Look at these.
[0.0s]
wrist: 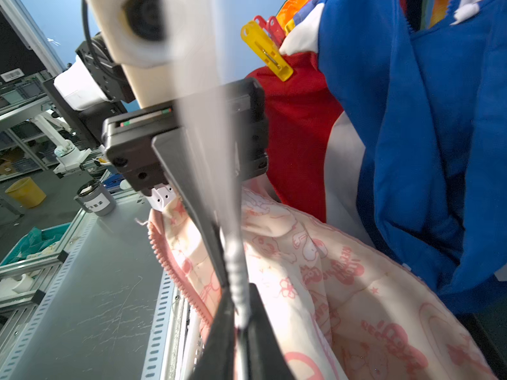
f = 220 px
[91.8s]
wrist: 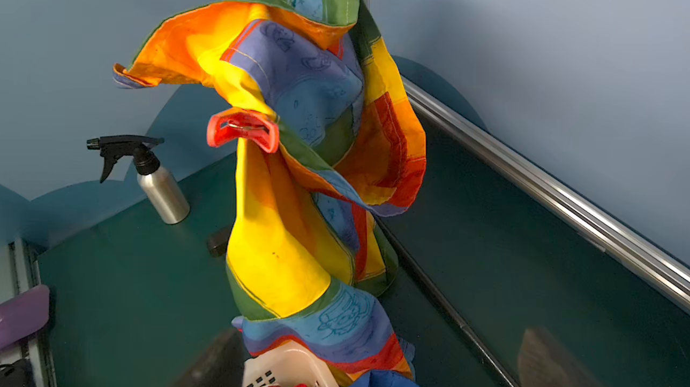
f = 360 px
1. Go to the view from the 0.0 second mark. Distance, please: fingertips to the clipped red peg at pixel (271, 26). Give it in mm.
217 millimetres
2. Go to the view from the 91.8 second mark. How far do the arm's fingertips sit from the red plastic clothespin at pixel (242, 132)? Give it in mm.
126 millimetres
